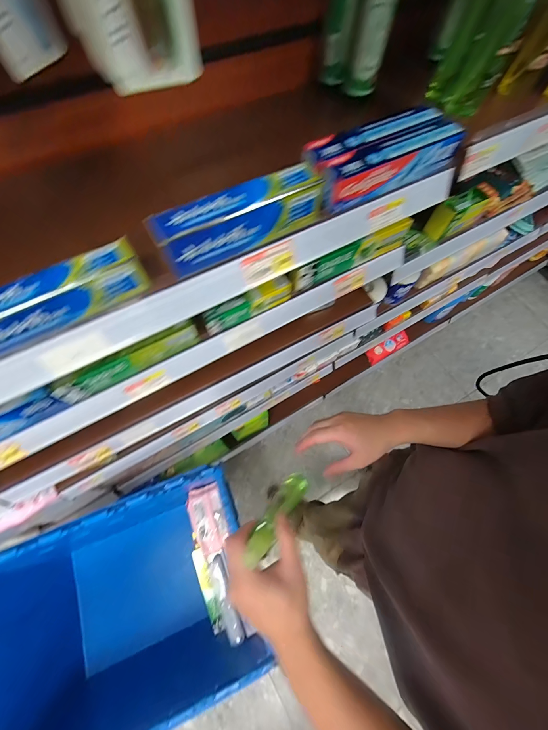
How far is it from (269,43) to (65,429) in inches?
26.53

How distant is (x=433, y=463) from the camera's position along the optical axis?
17.85 inches

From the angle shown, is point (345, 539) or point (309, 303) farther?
point (345, 539)

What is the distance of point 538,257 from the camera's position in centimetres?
182.8

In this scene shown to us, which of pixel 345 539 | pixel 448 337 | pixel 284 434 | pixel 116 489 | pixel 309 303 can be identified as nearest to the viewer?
pixel 309 303

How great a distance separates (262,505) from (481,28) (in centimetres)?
160.4

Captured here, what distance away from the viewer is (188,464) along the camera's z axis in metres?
1.14

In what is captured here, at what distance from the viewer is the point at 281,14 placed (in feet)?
1.30

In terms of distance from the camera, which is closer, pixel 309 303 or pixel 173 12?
pixel 173 12

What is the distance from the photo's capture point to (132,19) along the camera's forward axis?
218 mm

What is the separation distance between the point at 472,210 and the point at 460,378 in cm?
134.3

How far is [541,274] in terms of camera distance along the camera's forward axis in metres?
1.99

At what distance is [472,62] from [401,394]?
1422mm

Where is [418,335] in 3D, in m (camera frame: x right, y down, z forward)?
(0.896, -0.180, 1.761)

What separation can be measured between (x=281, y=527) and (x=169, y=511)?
0.76 m

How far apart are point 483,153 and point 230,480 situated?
147.4 centimetres

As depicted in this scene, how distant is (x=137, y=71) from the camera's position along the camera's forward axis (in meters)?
0.24

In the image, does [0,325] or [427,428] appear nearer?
[0,325]

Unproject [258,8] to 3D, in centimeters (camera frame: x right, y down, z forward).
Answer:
(-2.1, -47.4, 37.8)

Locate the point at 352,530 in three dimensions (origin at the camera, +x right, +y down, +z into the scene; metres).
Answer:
(0.160, 0.338, 0.581)

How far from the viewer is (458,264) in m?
0.91

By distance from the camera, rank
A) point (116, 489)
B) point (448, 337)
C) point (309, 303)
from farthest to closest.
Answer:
point (448, 337), point (116, 489), point (309, 303)

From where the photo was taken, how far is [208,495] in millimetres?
793
